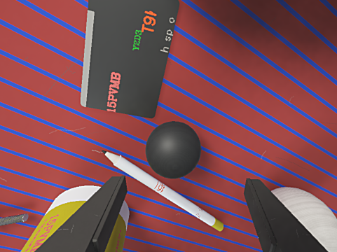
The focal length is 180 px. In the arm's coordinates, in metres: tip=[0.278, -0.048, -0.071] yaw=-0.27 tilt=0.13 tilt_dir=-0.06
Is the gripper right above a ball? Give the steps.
Ball: at (173, 150)
Spot straight below the gripper: (183, 166)
Offset right in the image: about -0.006 m
Offset up in the image: about 0.011 m
Image right, in the arm's axes = (cos(yaw), sin(yaw)) = (cos(-0.27), sin(-0.27)) = (0.964, -0.267)
Image up, in the arm's axes = (-sin(yaw), cos(yaw)) = (0.267, 0.964)
Move = offset right * image right + offset up * image up = -0.006 * (0.964, -0.267) + 0.011 * (0.267, 0.964) = (-0.003, 0.012) m
Target = tip + move = (0.278, -0.048) + (-0.003, 0.012) = (0.275, -0.036) m
Distance to move = sqrt((-0.003)^2 + 0.012^2) = 0.012 m
Lined up (within 0.02 m)? 0.012 < 0.02, so yes
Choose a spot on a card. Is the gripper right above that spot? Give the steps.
Card: at (126, 46)
Spot straight below the gripper: (183, 166)
Offset right in the image: about -0.035 m
Offset up in the image: about 0.069 m
Image right, in the arm's axes = (cos(yaw), sin(yaw)) = (cos(-0.27), sin(-0.27)) = (0.964, -0.267)
Image up, in the arm's axes = (-sin(yaw), cos(yaw)) = (0.267, 0.964)
Move = offset right * image right + offset up * image up = -0.035 * (0.964, -0.267) + 0.069 * (0.267, 0.964) = (-0.015, 0.076) m
Target = tip + move = (0.278, -0.048) + (-0.015, 0.076) = (0.263, 0.028) m
Distance to move = sqrt((-0.015)^2 + 0.076^2) = 0.077 m
Lined up (within 0.02 m)? 0.077 >= 0.02, so no
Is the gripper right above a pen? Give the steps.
Pen: at (163, 190)
Spot straight below the gripper: (183, 166)
Offset right in the image: about -0.014 m
Offset up in the image: about -0.051 m
Image right, in the arm's axes = (cos(yaw), sin(yaw)) = (cos(-0.27), sin(-0.27)) = (0.964, -0.267)
Image up, in the arm's axes = (-sin(yaw), cos(yaw)) = (0.267, 0.964)
Move = offset right * image right + offset up * image up = -0.014 * (0.964, -0.267) + (-0.051) * (0.267, 0.964) = (-0.027, -0.045) m
Target = tip + move = (0.278, -0.048) + (-0.027, -0.045) = (0.251, -0.093) m
Distance to move = sqrt((-0.027)^2 + (-0.045)^2) = 0.052 m
Lined up (within 0.02 m)? 0.052 >= 0.02, so no
